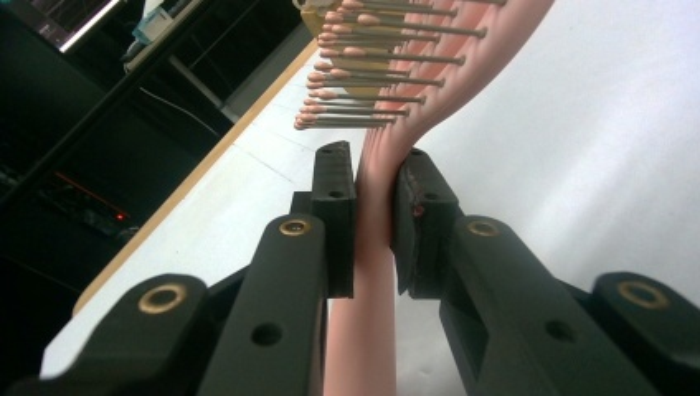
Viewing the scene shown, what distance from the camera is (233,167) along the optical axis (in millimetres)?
357

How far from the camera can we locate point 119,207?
1.523 m

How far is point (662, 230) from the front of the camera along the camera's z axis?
12.1 centimetres

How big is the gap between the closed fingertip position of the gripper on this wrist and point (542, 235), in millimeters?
82

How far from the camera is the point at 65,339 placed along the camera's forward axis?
34.4 centimetres

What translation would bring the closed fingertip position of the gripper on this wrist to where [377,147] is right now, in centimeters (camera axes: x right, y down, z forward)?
(0.3, -1.1, -0.1)

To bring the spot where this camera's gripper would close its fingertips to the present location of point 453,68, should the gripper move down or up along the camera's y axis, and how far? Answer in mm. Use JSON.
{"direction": "up", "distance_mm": 27}

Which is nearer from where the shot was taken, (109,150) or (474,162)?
(474,162)

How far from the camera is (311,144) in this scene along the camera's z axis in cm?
29.5

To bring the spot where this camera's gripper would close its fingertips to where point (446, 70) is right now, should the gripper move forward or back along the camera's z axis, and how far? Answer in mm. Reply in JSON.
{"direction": "back", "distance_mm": 20}

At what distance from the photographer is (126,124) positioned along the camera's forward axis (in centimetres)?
143.2

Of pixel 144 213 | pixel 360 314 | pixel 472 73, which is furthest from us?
pixel 144 213

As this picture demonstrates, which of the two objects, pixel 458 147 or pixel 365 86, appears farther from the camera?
pixel 458 147

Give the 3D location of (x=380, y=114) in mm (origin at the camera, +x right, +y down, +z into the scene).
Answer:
(8, -24, 103)

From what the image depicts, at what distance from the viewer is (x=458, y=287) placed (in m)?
0.079

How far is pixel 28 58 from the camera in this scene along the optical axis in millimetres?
1262

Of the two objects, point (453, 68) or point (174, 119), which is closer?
point (453, 68)

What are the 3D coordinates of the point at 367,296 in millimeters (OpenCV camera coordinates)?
(5, 28, 103)

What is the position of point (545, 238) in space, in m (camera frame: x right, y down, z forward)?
(0.077, 0.016, 0.142)

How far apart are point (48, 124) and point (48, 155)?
1.806 feet

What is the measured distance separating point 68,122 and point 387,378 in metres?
1.745

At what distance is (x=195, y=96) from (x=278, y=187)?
1.456 m

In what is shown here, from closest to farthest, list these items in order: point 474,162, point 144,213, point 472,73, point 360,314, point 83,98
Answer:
point 472,73
point 360,314
point 474,162
point 83,98
point 144,213

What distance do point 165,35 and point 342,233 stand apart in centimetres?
115.7

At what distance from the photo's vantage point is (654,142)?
13.9cm

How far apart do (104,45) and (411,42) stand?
165.4 cm

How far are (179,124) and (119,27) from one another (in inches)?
15.95
